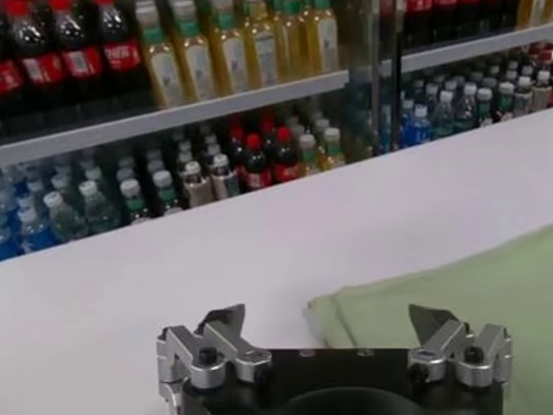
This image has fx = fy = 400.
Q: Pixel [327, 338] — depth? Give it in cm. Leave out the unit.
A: 27.1
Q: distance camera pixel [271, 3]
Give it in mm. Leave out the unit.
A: 879
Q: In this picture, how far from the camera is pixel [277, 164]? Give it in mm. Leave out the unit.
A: 1011
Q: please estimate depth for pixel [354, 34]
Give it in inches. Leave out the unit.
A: 34.5
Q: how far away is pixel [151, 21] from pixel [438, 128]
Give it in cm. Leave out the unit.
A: 78.3
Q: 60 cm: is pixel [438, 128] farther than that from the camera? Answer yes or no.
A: yes
